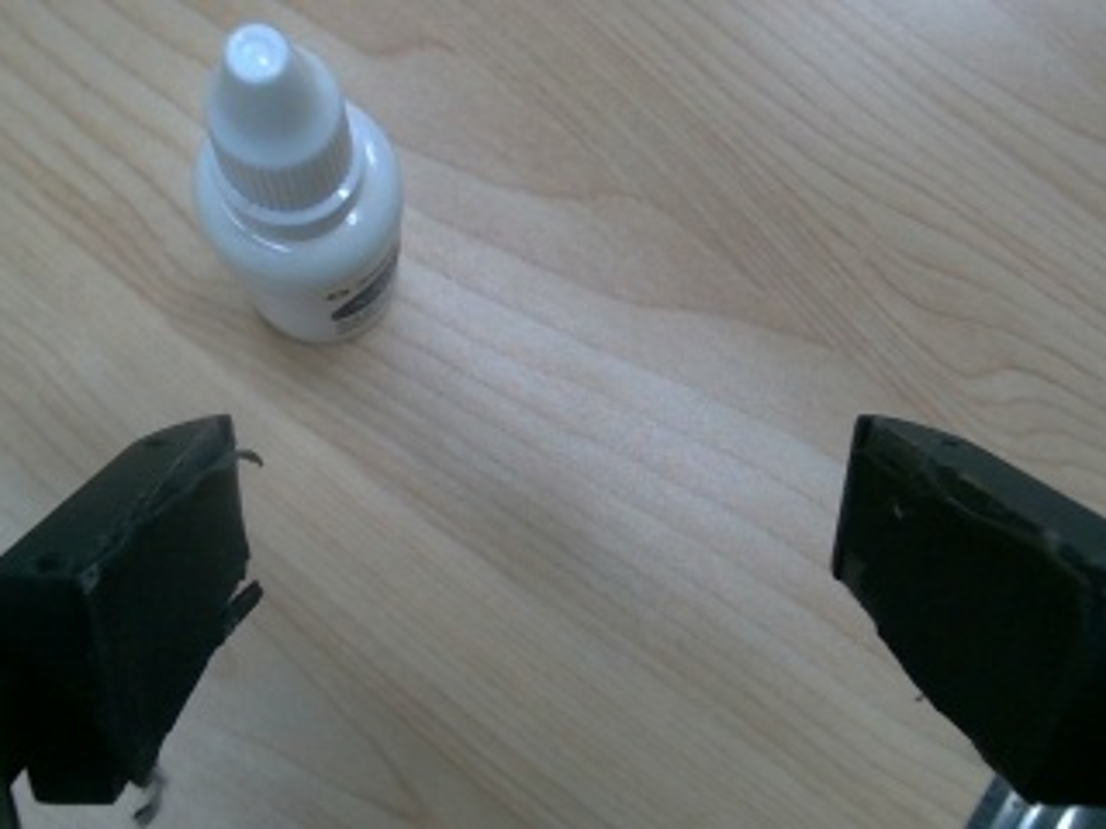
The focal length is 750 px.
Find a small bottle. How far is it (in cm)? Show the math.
Pixel: (298, 198)
Edge pixels: (195, 183), (399, 183)
Span in the image = 399 − 195 = 204 px
Real span ≈ 2.8 cm
Distance from the camera = focal length × real span ÷ span in the image = 750 × 2.8 ÷ 204 = 10.3 cm
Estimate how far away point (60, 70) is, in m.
0.15
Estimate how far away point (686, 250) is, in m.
0.17
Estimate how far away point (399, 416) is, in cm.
15.6
